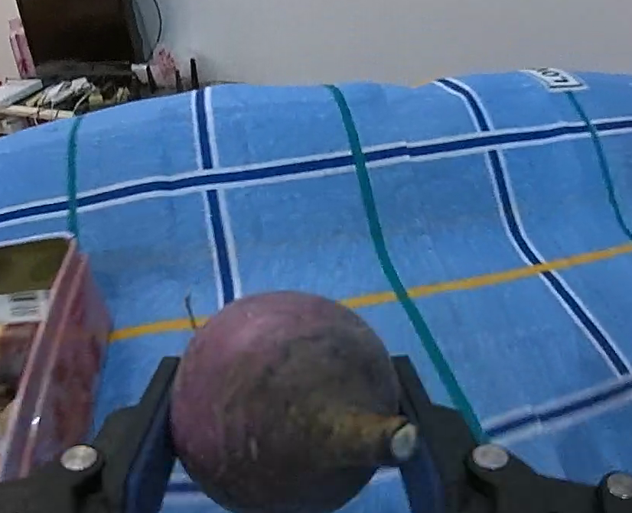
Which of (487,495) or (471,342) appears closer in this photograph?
(487,495)

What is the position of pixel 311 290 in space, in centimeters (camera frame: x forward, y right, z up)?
(21.8, -0.2, -1.6)

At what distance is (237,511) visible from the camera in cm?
8.5

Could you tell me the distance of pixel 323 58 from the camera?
4.219ft

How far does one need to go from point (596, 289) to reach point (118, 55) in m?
1.715

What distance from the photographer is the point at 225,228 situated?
0.232 metres

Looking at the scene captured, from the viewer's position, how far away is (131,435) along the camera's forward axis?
82mm

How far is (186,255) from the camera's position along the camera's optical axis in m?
0.229

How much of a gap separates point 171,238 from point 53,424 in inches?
4.65

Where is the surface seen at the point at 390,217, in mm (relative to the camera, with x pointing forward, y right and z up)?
(236, 38, 20)

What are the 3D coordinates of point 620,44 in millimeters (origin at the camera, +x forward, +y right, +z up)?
(846, 725, 489)

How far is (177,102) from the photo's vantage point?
0.252 metres

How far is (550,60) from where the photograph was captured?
3.188 feet

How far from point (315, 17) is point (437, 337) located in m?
1.246

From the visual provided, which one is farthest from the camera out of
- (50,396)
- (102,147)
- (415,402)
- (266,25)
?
(266,25)

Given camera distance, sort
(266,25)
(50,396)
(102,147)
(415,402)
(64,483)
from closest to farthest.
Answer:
1. (64,483)
2. (415,402)
3. (50,396)
4. (102,147)
5. (266,25)

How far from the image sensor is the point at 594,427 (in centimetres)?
14.8

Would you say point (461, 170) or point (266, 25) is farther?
point (266, 25)

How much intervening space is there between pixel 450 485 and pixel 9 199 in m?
0.263

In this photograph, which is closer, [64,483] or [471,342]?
[64,483]

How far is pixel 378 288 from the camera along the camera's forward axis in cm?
21.6

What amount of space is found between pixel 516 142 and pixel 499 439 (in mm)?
168

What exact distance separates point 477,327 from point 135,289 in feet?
0.534
